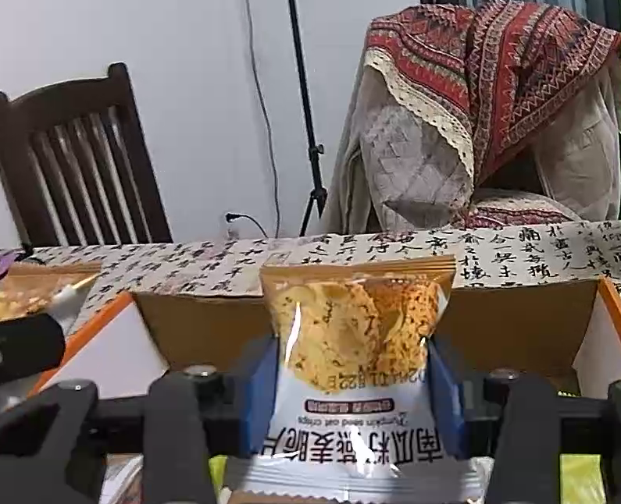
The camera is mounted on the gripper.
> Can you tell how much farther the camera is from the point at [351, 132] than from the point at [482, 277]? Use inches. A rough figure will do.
28 in
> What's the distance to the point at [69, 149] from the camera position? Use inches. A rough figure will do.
40 in
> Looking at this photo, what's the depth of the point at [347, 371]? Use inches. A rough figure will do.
5 in
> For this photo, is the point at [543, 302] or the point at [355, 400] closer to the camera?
The point at [355, 400]
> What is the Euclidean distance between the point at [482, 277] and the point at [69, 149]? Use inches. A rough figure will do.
32 in
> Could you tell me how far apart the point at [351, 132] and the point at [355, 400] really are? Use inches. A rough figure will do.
44 in
